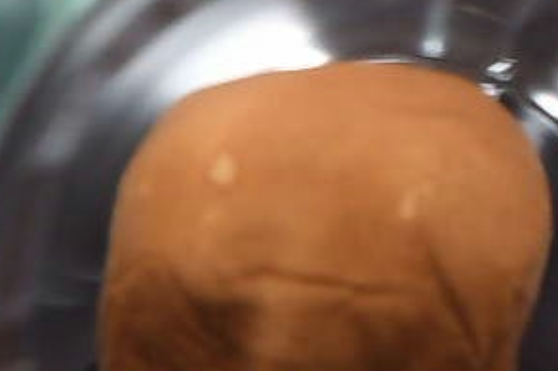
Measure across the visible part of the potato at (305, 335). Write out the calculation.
Real size ≈ 4.2 cm
Endpoints: (98, 335), (522, 335)
Apparent size = 522 - 98 = 424 px
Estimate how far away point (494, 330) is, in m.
0.079
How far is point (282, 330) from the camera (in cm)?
7.5
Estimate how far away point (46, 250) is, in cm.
16.0
